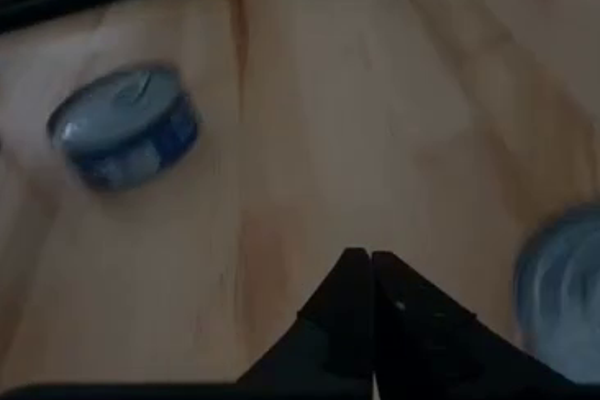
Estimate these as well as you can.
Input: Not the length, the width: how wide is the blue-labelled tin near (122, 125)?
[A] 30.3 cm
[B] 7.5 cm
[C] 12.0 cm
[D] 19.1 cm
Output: B
